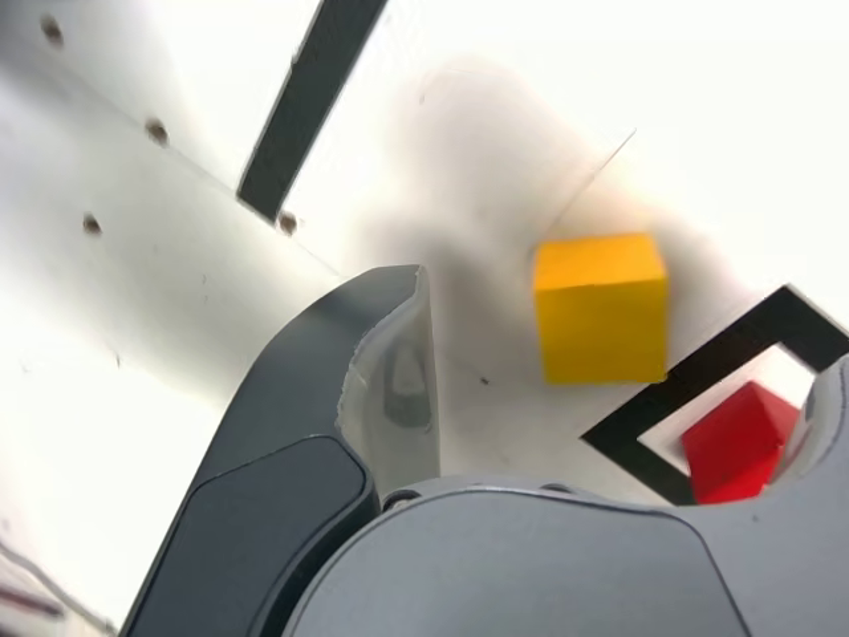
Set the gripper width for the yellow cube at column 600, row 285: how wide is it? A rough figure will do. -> Roughly 4 centimeters.
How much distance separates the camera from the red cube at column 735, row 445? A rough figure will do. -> Looks like 19 centimeters.
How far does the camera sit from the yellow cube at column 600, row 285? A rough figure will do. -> Looks like 16 centimeters.
